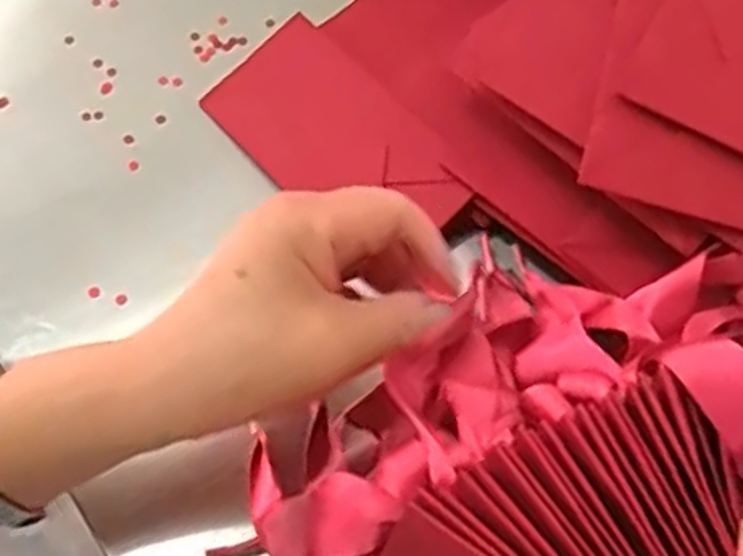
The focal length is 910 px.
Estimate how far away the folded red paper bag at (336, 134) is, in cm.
44.2
